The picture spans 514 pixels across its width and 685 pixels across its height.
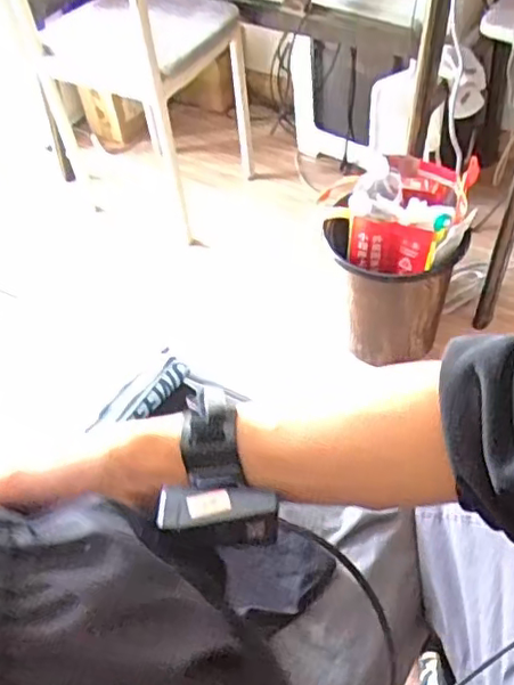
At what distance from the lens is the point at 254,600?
2.079ft

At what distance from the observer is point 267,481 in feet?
1.31

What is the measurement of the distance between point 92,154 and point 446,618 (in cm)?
177.3

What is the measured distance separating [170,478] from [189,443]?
3.4cm

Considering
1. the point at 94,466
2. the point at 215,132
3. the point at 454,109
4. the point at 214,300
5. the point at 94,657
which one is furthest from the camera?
the point at 215,132

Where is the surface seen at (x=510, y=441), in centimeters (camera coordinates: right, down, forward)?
(13.0, 5.1, 33.4)

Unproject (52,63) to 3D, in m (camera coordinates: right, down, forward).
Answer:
(-0.462, -0.624, 1.655)

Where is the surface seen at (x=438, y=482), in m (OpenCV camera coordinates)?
(0.106, 0.082, 0.380)

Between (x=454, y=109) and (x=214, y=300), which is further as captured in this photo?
(x=214, y=300)

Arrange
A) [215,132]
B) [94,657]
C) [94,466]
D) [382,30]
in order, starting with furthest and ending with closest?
1. [215,132]
2. [382,30]
3. [94,466]
4. [94,657]

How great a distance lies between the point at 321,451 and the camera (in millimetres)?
386

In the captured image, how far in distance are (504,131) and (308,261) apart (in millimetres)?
552

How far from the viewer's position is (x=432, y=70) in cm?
127.9

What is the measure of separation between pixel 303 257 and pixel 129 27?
2.095 feet

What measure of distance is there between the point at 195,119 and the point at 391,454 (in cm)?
192.4

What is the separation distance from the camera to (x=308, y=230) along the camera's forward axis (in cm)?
179.8

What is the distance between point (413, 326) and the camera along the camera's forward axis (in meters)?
1.30

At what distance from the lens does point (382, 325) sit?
50.86 inches

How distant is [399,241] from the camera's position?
118.7cm

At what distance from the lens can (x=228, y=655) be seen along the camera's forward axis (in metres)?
0.32

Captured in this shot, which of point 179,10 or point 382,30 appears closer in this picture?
point 382,30

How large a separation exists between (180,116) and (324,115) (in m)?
0.44

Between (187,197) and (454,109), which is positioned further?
(187,197)
